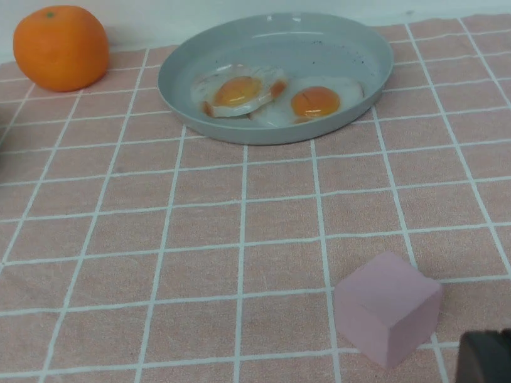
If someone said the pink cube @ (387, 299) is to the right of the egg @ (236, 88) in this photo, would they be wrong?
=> no
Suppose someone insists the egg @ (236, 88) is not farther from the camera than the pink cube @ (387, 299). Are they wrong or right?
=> wrong
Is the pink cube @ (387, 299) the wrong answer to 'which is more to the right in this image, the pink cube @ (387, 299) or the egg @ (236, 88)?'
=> no
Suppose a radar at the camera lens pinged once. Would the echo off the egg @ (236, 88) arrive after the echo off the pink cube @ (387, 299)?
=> yes
